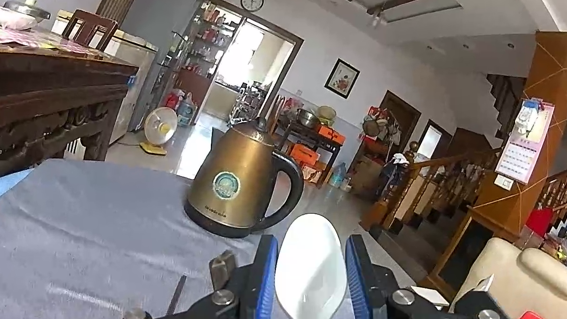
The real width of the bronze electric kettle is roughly 22.1 centimetres.
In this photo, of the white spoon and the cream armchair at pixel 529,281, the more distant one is the cream armchair.
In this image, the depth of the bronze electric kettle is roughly 52.5 centimetres.
